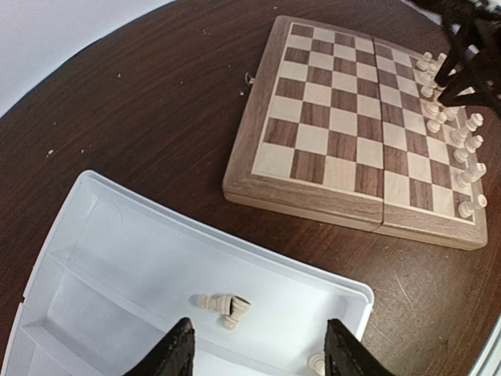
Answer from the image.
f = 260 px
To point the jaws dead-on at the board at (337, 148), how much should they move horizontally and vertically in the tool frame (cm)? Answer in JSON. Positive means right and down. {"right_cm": 7.2, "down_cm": -2.9}
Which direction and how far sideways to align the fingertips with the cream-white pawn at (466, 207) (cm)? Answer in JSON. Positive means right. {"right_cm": 21.0}
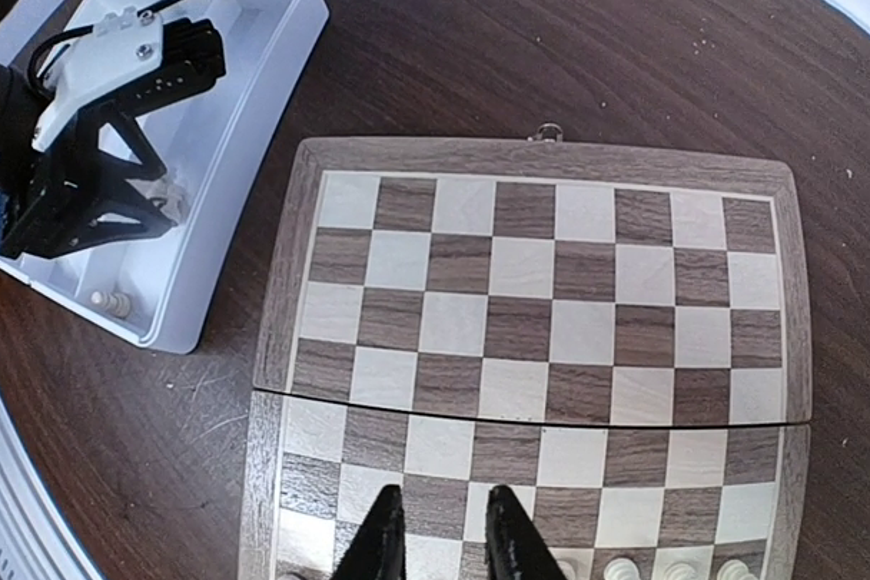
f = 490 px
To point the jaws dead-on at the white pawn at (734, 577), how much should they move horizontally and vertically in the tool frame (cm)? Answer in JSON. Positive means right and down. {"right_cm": 13.8, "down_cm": 12.0}
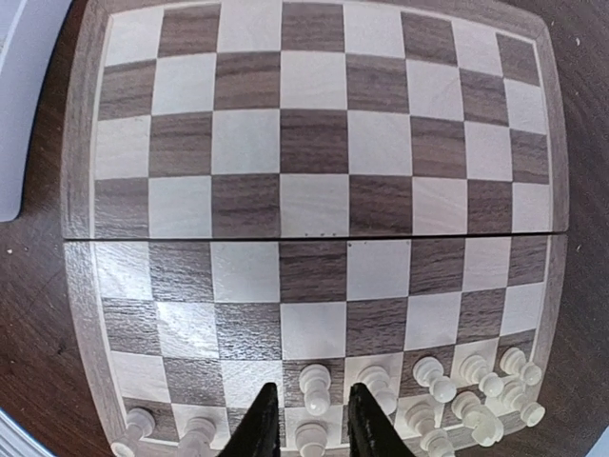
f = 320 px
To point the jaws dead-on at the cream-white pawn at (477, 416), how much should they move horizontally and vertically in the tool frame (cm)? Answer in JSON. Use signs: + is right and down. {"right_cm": 8.8, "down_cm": 6.1}
